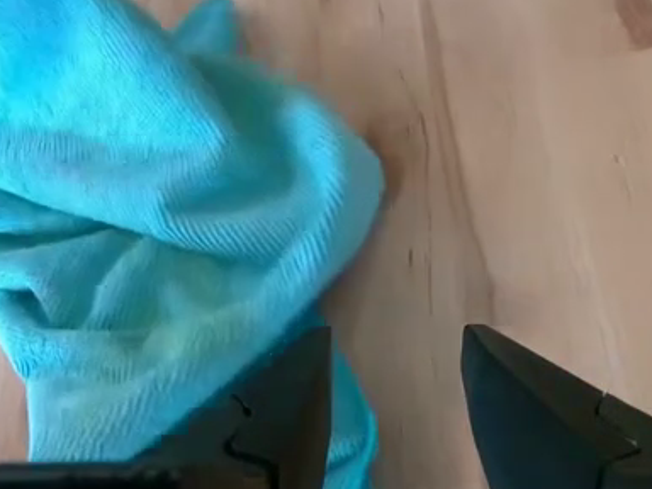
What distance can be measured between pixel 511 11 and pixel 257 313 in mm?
161

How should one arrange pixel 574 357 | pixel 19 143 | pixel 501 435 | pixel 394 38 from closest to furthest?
pixel 501 435, pixel 574 357, pixel 19 143, pixel 394 38

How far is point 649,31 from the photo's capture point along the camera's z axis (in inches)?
7.86

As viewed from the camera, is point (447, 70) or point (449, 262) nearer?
point (449, 262)

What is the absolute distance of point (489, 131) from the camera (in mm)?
199

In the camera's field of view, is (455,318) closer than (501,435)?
No

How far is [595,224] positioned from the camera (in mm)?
174

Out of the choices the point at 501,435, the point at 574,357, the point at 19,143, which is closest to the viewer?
the point at 501,435

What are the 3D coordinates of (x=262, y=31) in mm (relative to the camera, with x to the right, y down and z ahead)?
(-29, -97, 253)

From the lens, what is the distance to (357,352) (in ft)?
0.579

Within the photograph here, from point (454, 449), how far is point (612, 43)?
159 millimetres

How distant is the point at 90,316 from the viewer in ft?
0.587

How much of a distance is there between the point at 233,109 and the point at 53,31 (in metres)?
0.062

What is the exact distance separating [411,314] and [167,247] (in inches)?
3.25

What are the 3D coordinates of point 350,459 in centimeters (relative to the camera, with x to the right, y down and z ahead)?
(0.7, 5.9, 15.0)

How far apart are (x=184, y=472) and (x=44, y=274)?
0.169 m

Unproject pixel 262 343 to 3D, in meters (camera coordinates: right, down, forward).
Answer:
(-0.018, 0.029, 0.162)

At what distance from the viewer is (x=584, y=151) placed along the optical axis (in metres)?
0.186

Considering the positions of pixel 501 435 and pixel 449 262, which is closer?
pixel 501 435

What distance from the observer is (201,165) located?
17.8 centimetres

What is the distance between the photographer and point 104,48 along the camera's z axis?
7.14 inches

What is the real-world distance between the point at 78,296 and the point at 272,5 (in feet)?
0.521

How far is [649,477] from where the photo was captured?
0.050 meters
